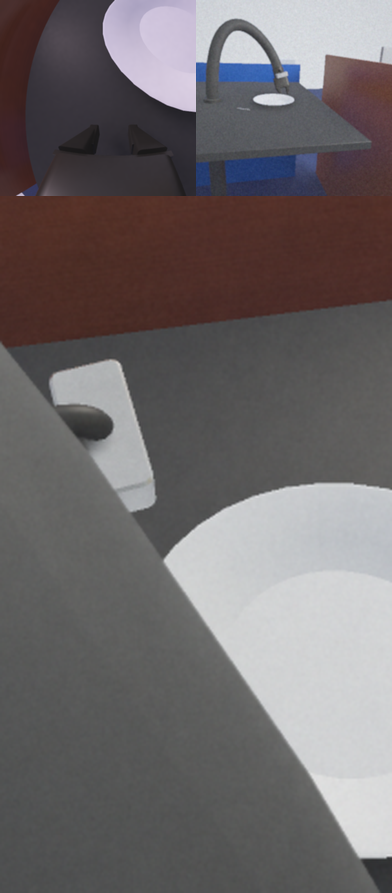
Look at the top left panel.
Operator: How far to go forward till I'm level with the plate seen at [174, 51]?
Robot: approx. 3 centimetres
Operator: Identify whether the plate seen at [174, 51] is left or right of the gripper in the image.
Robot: right
